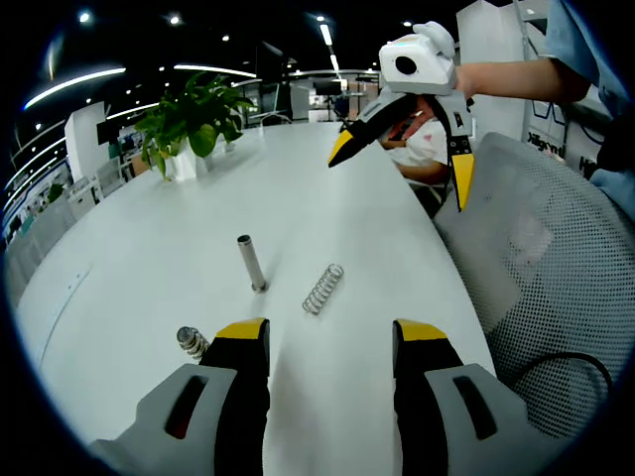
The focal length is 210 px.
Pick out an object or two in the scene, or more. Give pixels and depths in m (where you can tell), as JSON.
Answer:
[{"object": "spring", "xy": [323, 289], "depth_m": 0.184}, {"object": "mesh chair", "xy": [536, 297]}, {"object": "sprung pin", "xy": [192, 341], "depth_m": 0.084}]

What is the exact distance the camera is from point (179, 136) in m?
0.388

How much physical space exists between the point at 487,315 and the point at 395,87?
0.871 feet

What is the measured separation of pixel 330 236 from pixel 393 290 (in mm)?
103

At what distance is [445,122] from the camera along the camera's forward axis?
16.4 cm

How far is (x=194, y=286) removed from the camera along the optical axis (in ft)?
0.611

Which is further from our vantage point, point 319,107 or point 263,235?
point 319,107

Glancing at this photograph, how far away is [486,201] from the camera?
194 mm

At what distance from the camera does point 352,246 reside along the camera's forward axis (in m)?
0.237

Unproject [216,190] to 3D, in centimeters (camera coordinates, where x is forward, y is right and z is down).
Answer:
(40.3, -23.5, -8.8)

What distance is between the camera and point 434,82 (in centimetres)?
14.8

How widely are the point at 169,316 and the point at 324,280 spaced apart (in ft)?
0.531

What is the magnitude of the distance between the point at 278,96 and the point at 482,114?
1.797 m

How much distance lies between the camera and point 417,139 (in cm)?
91.6

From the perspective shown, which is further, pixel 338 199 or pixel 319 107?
pixel 319 107

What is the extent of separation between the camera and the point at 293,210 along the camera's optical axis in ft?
1.025

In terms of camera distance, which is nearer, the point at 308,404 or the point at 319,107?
the point at 308,404

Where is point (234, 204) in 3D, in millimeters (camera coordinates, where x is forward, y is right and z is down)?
(339, -158, -47)
